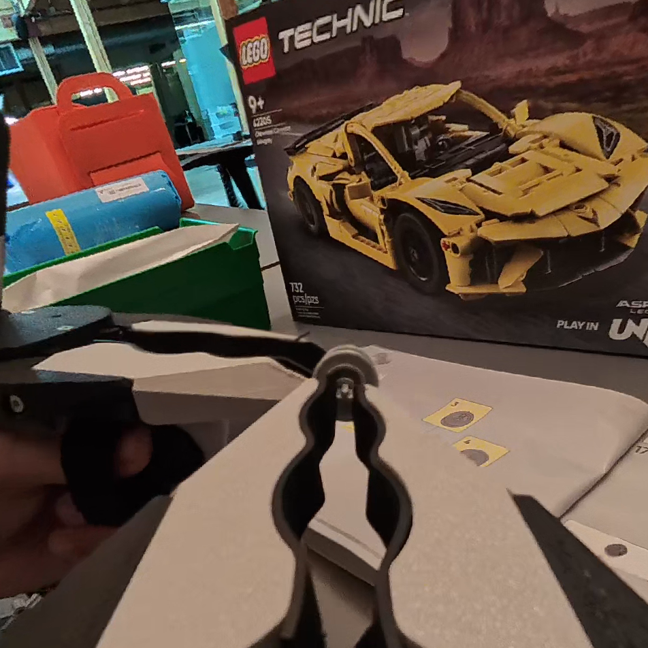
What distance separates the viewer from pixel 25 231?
1.157 metres

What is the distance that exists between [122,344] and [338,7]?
1.121ft

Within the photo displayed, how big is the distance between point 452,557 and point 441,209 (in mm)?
395

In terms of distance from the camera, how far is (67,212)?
3.935 ft

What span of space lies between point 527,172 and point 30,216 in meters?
1.062

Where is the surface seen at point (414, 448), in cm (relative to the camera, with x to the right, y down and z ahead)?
(1.8, 2.5, 10.4)

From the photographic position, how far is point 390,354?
1.561 ft

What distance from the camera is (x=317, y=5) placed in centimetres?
46.2

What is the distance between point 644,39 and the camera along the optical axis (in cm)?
33.3

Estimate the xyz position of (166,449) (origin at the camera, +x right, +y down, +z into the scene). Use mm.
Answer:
(-55, 46, 190)

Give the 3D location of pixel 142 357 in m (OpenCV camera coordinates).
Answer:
(-0.061, 0.014, 0.192)

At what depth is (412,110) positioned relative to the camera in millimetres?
436

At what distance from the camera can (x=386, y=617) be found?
0.067m

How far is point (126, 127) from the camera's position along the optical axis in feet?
4.636

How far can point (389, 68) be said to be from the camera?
438 mm
